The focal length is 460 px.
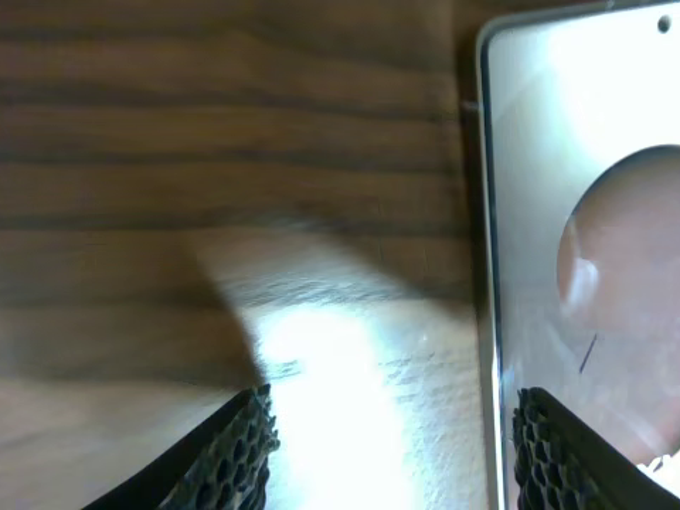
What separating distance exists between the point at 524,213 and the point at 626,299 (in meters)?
0.039

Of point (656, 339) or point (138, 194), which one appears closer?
point (138, 194)

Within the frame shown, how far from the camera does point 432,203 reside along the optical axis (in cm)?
9.2

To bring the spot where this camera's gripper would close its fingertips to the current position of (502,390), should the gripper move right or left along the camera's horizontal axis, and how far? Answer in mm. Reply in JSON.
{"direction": "right", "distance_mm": 32}

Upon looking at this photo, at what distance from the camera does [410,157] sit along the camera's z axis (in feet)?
0.289

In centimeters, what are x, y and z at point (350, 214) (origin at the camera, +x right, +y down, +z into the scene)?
(0.2, -0.8, 9.0)

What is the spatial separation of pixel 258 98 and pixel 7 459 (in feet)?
0.274

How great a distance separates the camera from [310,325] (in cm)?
9.7

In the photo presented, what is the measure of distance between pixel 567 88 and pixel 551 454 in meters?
0.064

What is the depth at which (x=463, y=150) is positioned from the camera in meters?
0.090

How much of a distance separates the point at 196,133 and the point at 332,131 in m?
0.023

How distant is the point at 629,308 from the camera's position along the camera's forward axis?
105 mm

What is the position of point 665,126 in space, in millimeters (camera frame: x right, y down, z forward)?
(67, -27, 89)

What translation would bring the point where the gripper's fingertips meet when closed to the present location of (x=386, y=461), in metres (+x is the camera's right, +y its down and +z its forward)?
(0.004, 0.018, 0.021)

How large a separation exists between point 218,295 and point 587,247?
3.07 inches

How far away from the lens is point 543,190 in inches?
3.53

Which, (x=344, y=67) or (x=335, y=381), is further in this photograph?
(x=335, y=381)

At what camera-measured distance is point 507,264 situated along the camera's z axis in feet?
0.311

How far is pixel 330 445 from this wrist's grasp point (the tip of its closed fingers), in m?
0.021

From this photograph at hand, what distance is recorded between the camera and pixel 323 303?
9.6 cm

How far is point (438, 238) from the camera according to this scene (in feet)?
0.314

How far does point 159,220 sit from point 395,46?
0.051m

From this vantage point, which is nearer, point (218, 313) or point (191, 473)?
point (191, 473)

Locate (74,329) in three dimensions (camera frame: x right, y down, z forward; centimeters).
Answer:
(-4.7, 1.3, 8.7)

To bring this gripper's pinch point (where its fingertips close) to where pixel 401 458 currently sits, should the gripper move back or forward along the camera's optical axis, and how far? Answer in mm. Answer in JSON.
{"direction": "forward", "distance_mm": 22}
